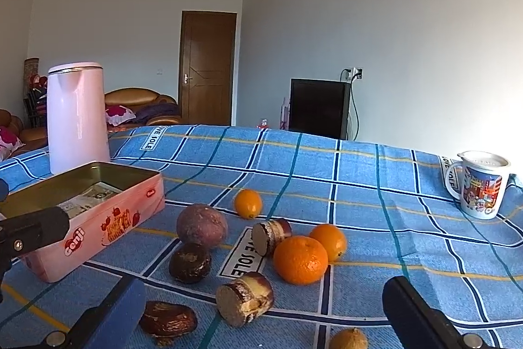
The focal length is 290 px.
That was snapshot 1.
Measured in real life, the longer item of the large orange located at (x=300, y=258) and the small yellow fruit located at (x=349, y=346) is the large orange.
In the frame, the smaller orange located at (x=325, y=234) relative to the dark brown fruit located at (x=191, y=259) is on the right.
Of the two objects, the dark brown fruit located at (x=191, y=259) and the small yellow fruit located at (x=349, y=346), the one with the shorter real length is the small yellow fruit.
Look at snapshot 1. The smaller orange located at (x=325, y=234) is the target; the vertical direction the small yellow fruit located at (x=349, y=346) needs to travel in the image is up.
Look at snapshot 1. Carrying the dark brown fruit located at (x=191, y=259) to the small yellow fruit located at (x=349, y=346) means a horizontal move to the right in the frame.
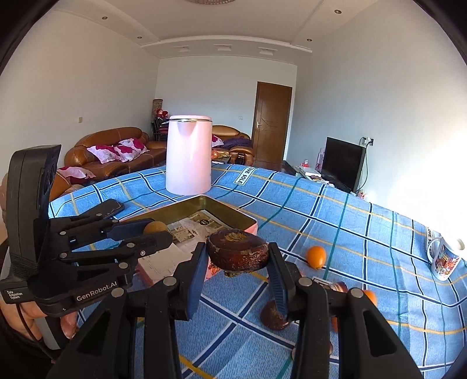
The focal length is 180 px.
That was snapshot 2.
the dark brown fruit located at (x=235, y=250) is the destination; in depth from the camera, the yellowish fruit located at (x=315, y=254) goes closer
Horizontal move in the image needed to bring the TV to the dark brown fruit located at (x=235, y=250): left.
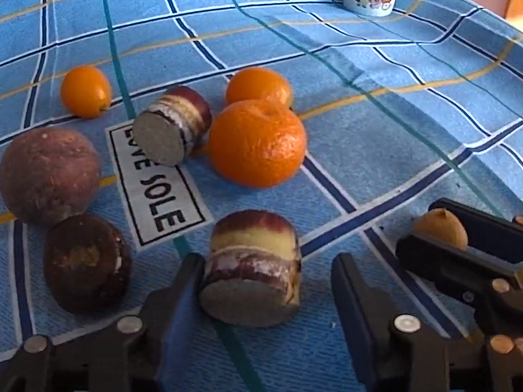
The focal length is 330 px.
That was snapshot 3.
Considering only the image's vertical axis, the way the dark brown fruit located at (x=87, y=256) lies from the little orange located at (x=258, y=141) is down.
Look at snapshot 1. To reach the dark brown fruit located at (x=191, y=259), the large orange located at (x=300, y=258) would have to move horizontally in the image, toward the left.
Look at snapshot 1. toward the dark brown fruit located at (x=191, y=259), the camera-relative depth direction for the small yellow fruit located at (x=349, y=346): farther
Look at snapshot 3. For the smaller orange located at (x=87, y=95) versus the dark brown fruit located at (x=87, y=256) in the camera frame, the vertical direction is up.
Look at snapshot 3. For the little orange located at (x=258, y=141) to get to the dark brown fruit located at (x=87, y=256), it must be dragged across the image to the left.
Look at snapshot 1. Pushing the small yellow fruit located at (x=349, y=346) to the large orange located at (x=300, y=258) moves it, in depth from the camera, farther
